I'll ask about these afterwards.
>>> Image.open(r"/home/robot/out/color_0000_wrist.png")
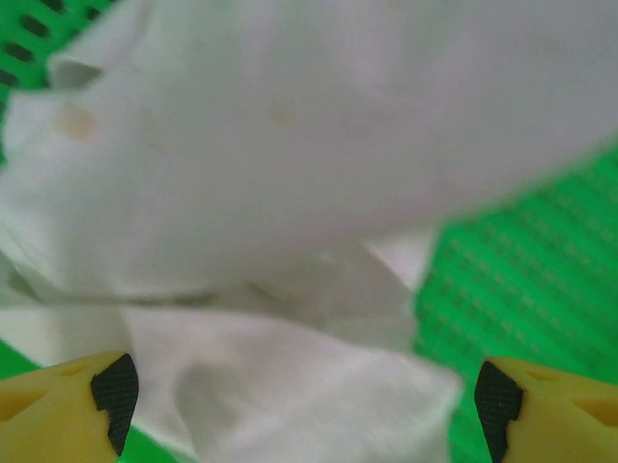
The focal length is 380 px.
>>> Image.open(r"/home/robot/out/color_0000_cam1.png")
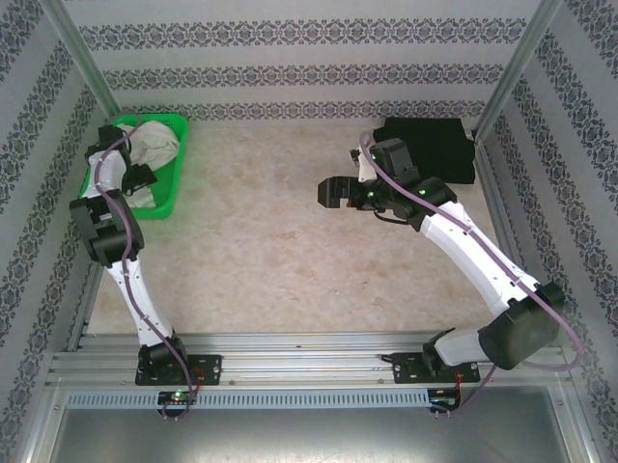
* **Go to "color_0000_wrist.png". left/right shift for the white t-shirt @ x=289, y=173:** 4 mm left
